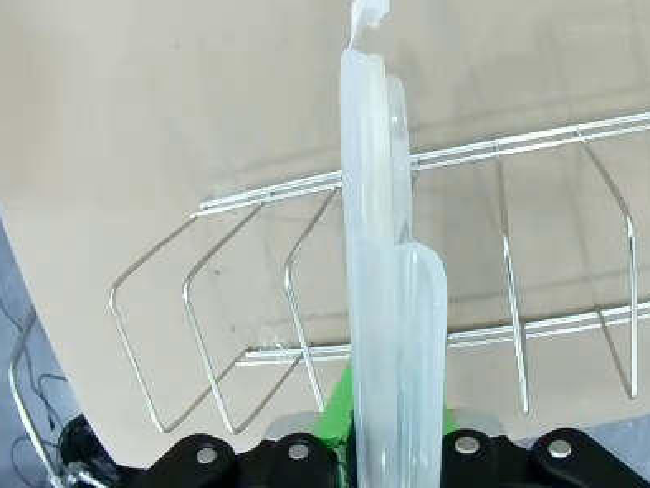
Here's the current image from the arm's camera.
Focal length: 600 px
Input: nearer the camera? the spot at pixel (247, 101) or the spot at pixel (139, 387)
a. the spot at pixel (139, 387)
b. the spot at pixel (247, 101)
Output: b.
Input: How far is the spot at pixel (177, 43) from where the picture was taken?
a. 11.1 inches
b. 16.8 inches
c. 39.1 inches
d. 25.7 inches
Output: a.
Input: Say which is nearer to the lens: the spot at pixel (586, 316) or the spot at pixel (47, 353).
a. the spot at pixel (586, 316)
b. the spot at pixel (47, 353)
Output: a.
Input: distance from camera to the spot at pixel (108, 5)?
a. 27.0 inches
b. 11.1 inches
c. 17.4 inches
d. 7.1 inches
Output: b.
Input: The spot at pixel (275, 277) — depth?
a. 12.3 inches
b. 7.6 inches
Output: a.
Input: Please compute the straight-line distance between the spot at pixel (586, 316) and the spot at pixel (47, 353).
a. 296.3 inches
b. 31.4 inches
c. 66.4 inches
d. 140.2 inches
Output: c.
